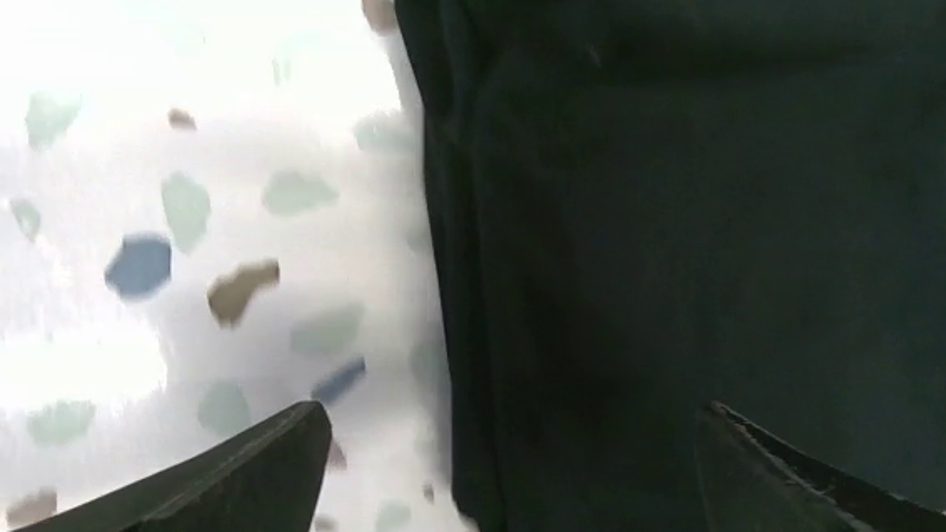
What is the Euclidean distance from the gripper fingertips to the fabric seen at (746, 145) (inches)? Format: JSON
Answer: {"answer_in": 4.3}
